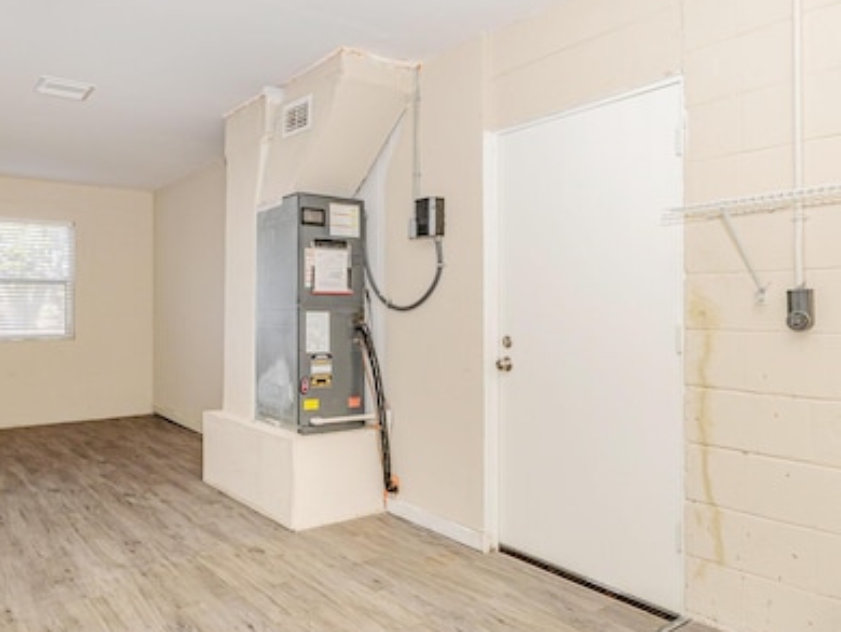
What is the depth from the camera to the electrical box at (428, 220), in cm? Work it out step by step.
Edges: (428, 196), (428, 238)
Physical size across the line of sight ≈ 22.6 cm
Apparent size = 238 − 196 = 42 px
Focal length ≈ 650 px
Distance from the camera = focal length × physical size / apparent size = 650 × 22.6 / 42 = 349.8 cm
